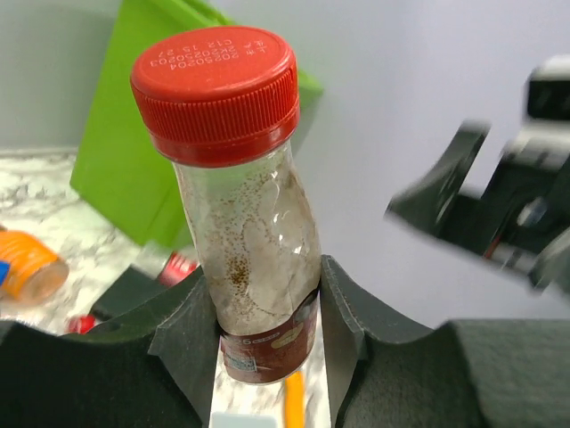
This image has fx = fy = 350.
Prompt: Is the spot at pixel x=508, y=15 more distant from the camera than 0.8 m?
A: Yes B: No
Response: B: No

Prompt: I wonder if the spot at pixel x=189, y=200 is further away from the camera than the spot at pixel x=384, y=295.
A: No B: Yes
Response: A: No

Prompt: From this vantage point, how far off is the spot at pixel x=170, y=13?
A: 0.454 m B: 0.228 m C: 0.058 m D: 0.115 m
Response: A: 0.454 m

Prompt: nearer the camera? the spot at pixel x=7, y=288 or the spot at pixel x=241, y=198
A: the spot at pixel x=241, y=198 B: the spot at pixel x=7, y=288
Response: A: the spot at pixel x=241, y=198

